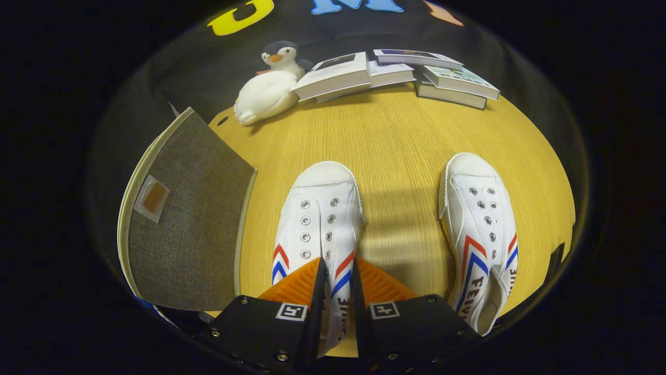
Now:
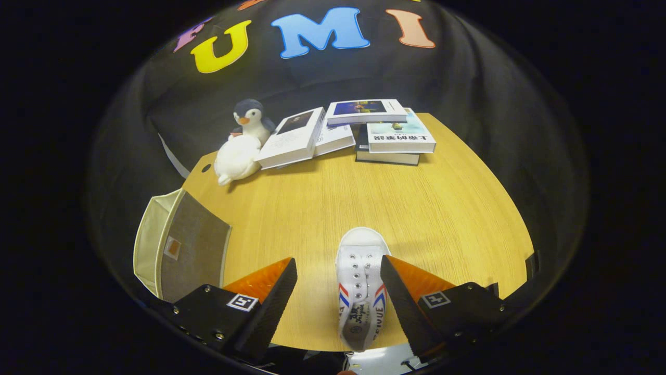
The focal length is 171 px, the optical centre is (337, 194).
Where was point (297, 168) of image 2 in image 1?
[345, 101]
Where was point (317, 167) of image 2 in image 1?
[372, 99]
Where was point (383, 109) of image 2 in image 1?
[435, 57]
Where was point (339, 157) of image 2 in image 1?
[396, 92]
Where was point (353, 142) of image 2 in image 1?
[412, 78]
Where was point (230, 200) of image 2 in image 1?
[254, 141]
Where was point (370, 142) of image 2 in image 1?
[437, 77]
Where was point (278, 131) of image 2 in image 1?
[315, 69]
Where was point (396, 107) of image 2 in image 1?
[447, 59]
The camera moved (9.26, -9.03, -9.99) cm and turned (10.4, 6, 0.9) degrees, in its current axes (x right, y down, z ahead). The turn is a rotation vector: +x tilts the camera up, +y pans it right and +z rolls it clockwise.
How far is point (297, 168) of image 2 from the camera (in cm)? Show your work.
In image 1: (345, 101)
Lens distortion: too large to triangulate
Estimated depth ≈ 45.8 cm
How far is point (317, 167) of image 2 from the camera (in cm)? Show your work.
In image 1: (372, 99)
Lens distortion: too large to triangulate
Estimated depth ≈ 44.4 cm
